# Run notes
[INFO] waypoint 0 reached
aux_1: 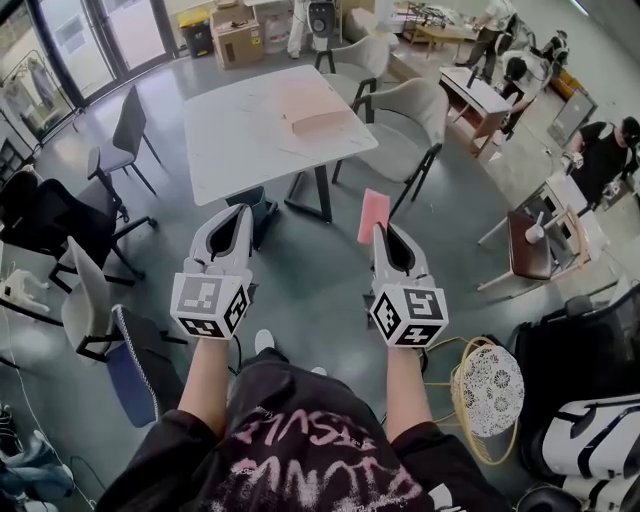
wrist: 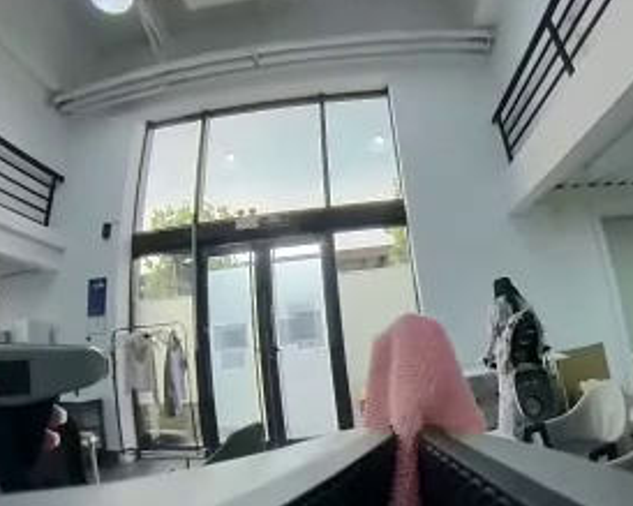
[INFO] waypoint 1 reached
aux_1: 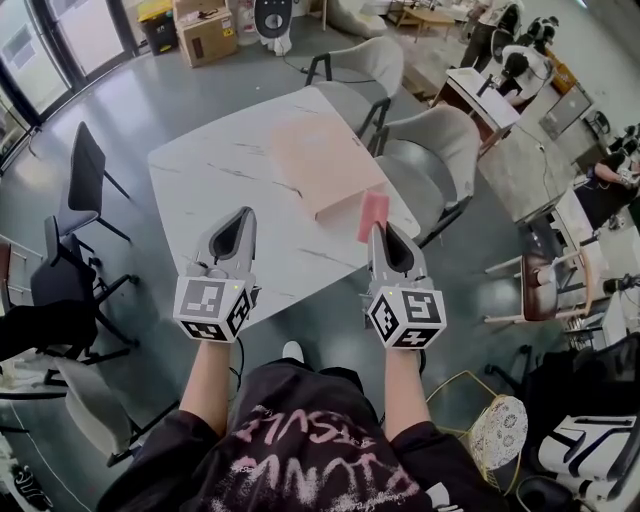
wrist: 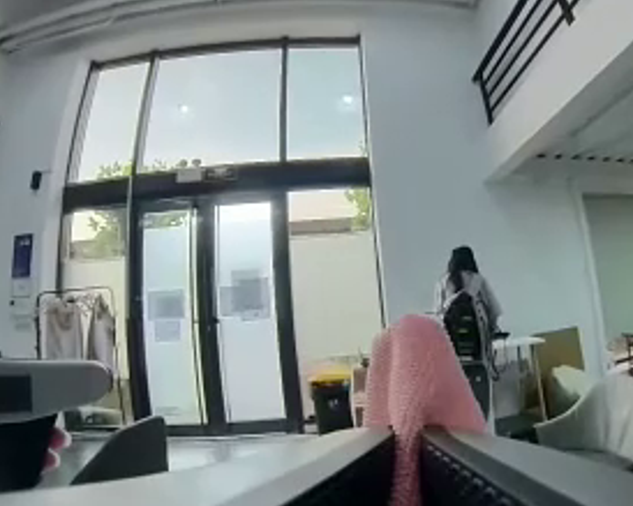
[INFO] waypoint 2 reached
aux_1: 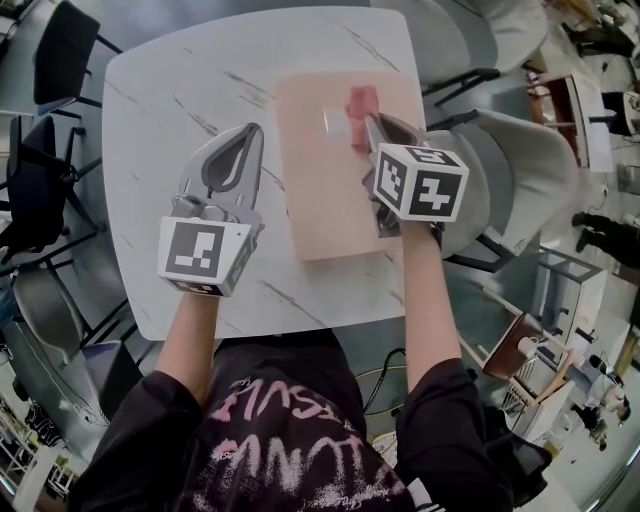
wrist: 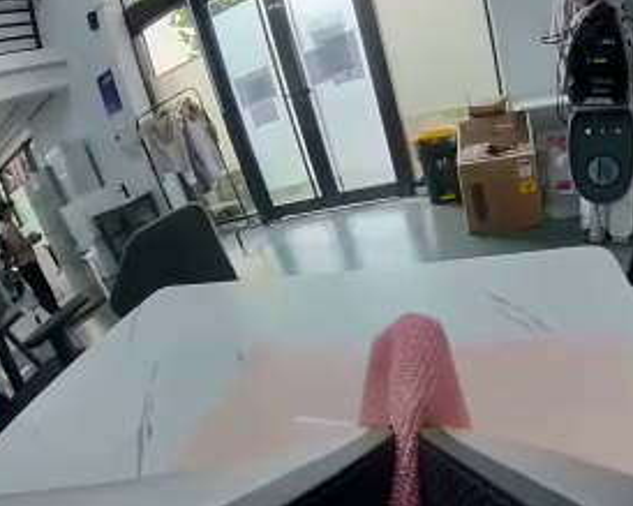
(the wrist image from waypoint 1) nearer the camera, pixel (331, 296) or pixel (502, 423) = pixel (502, 423)
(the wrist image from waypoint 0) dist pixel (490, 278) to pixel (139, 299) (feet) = 13.3
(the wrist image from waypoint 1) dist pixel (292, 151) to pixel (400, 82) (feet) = 4.4
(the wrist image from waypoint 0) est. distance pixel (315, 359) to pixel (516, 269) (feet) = 7.7
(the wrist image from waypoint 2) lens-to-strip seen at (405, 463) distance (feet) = 0.3
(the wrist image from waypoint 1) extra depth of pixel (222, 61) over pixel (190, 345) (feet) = 1.8
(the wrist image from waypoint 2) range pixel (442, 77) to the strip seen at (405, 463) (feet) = 9.6
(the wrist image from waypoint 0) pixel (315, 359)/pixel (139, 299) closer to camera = pixel (315, 359)
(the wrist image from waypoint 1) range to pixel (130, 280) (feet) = 11.4
